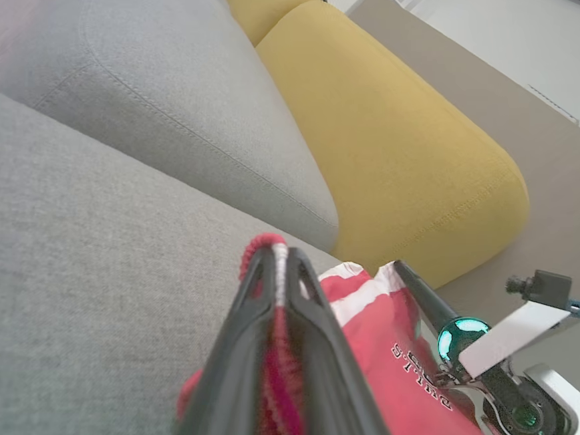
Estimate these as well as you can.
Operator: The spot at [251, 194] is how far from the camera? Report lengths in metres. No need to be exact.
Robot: 0.47 metres
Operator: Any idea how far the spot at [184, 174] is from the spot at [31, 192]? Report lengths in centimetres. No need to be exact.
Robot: 28 centimetres
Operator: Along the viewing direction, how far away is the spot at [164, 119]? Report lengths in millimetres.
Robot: 373 millimetres
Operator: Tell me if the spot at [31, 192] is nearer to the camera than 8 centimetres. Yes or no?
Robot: no
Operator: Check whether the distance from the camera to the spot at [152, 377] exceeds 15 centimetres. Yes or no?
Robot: no
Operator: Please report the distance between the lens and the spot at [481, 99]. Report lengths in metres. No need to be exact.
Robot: 1.02 metres
